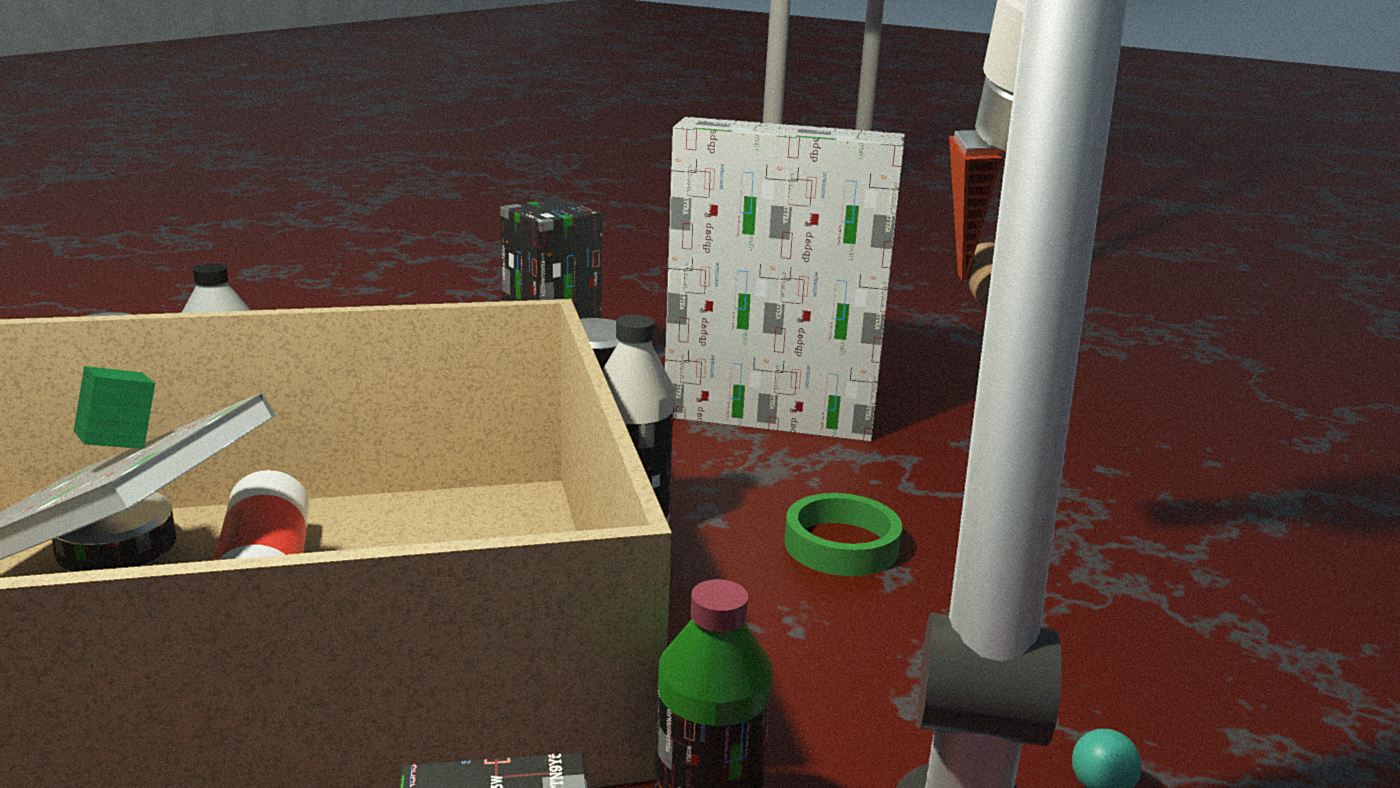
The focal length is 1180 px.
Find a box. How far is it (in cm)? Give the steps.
Location: (779, 273)
Endpoints: (757, 427), (789, 125)
Apparent span = sqrt((789 - 757)^2 + (427 - 125)^2) = 304 px
Actual span: about 29.7 cm
Depth = focal length * actual span / apparent span = 1180 * 29.7 / 304 = 115.3 cm
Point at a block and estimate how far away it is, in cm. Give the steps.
Location: (114, 407)
Endpoints: (108, 445), (120, 370)
Apparent span = sqrt((120 - 108)^2 + (445 - 370)^2) = 76 px
Actual span: about 5.2 cm
Depth = focal length * actual span / apparent span = 1180 * 5.2 / 76 = 80.7 cm
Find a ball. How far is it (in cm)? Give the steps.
Location: (1106, 760)
Endpoints: (1072, 758), (1140, 758)
Apparent span = 1140 - 1072 = 68 px
Actual span: about 3.9 cm
Depth = focal length * actual span / apparent span = 1180 * 3.9 / 68 = 67.7 cm
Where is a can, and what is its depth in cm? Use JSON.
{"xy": [120, 539], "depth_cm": 87.4}
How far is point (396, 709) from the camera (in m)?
0.650
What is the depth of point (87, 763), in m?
0.618
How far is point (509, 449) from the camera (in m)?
1.033
